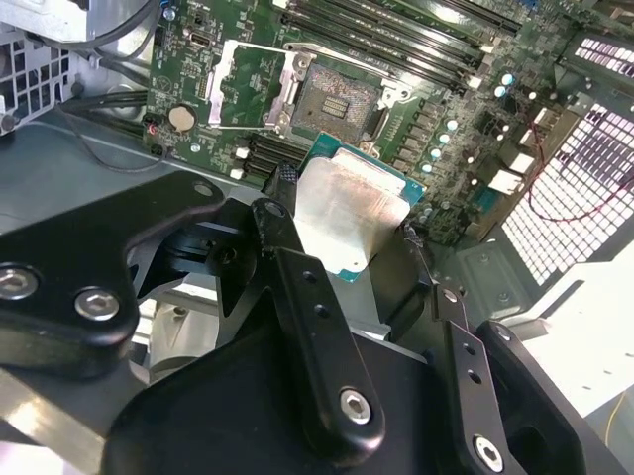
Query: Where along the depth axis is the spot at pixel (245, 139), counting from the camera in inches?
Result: Around 12.6 in.
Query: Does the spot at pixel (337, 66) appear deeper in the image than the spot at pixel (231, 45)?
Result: Yes.
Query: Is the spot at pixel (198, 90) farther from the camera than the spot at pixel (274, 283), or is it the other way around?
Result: The spot at pixel (198, 90).
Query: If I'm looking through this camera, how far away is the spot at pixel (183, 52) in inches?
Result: Around 11.5 in.
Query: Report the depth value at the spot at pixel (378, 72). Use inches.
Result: Around 11.6 in.
